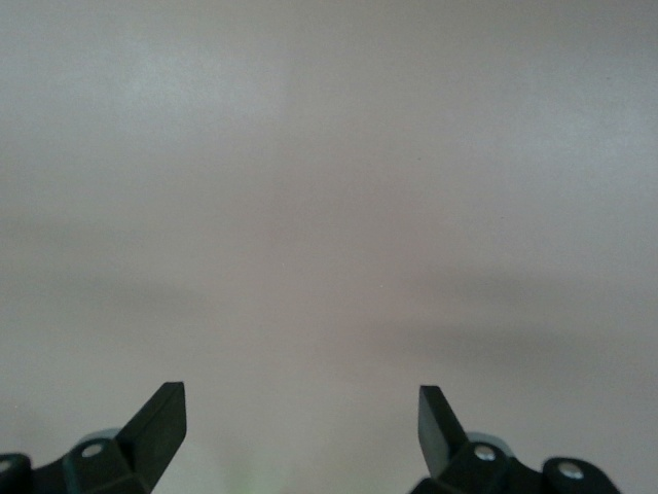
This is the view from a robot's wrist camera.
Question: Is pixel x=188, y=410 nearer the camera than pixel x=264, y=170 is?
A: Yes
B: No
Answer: B

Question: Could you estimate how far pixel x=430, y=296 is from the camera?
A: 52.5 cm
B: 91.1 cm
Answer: A

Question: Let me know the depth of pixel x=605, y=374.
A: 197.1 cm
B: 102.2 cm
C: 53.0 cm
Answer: C

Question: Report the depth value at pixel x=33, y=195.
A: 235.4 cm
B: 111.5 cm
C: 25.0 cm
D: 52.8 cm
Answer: D

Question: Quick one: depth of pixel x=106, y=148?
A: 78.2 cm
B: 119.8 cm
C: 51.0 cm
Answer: C

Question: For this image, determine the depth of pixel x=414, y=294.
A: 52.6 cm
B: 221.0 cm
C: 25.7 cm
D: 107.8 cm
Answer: A

